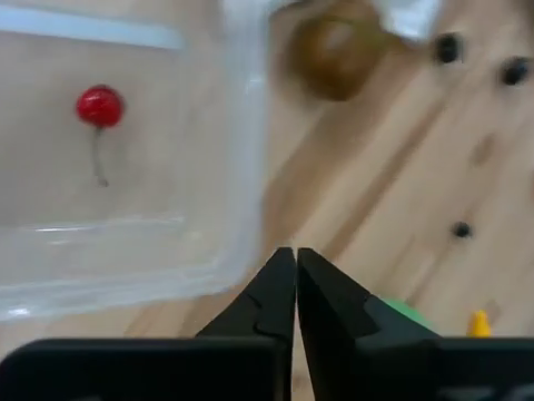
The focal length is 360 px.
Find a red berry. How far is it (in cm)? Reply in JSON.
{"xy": [99, 105], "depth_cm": 19.1}
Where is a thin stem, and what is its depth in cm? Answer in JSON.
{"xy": [99, 173], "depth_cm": 21.4}
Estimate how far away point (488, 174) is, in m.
0.353
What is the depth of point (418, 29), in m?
0.281
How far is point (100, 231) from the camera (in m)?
0.218
